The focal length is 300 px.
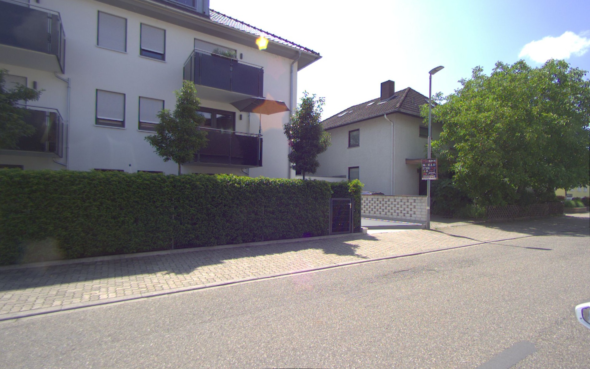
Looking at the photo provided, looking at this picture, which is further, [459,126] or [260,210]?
[459,126]

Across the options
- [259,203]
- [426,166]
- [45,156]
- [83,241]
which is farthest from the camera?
[426,166]

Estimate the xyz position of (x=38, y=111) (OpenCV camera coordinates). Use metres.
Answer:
(-7.40, -2.08, 8.66)

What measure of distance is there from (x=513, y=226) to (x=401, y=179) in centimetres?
744

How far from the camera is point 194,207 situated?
7913 millimetres

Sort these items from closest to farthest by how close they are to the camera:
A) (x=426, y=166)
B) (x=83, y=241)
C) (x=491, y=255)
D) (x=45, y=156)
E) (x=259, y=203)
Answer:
(x=83, y=241) < (x=491, y=255) < (x=259, y=203) < (x=45, y=156) < (x=426, y=166)

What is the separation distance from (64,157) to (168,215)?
18.6 ft

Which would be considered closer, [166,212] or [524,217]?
[166,212]

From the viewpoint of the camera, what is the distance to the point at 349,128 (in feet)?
76.7

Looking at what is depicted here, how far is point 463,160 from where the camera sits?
15.5 m

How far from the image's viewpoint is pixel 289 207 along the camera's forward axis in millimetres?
9506

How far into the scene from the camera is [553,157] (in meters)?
18.4

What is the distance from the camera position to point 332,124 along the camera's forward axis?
2412 cm

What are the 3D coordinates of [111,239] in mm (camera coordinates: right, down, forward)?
(-4143, 1133, 6735)

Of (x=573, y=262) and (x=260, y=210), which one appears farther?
(x=260, y=210)

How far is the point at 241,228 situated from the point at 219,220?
2.22 ft

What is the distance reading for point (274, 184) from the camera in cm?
915

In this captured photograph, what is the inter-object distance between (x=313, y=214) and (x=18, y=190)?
7.36 metres

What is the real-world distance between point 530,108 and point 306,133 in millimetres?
13958

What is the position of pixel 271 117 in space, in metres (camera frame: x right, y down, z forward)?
(-1.28, -3.26, 14.85)

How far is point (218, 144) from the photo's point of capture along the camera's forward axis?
11586 millimetres

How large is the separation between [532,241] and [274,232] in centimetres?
824

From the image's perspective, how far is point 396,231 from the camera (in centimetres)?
1137
